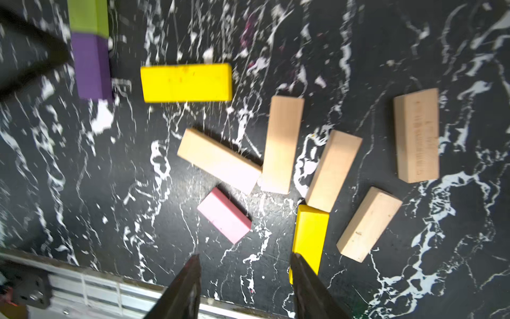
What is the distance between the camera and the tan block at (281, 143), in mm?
Close to 174 mm.

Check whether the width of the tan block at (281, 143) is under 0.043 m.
yes

